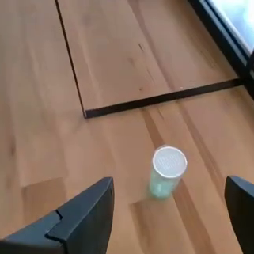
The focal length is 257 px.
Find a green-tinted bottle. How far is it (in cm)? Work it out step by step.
Position in the image: (166, 172)
Endpoints: (151, 171), (182, 174)
Size in pixels = √((182 - 151)² + (174 - 171)²) = 31 px
Real size ≈ 2.3 cm
Distance = focal length · real size / size in pixels = 257 · 2.3 / 31 = 19.1 cm
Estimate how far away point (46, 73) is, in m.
0.306
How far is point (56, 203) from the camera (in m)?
0.231
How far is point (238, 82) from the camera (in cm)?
32.6
